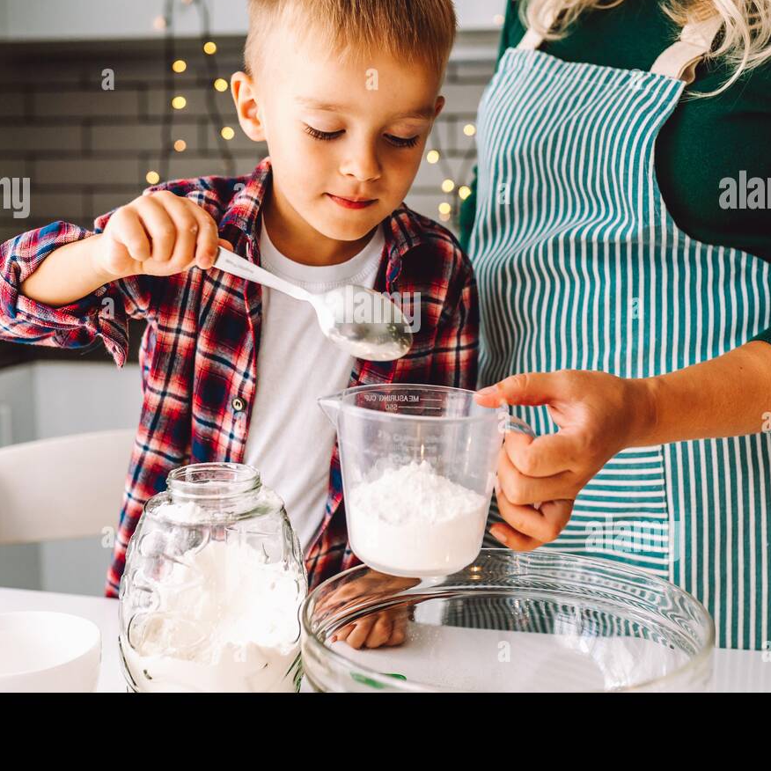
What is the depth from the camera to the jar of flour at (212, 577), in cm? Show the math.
Edge pixels: (212, 462), (212, 692)
True size across the view ~ 14.3 cm
Size in pixels = 692 - 462 = 230 px
Focal length ~ 880 px
Distance from the camera = focal length * true size / size in pixels = 880 * 14.3 / 230 = 54.7 cm
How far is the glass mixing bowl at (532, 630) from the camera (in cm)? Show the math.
Edge pixels: (301, 619), (712, 619)
True size across the view ~ 29.7 cm
Size in pixels = 712 - 301 = 411 px
Distance from the camera = focal length * true size / size in pixels = 880 * 29.7 / 411 = 63.6 cm
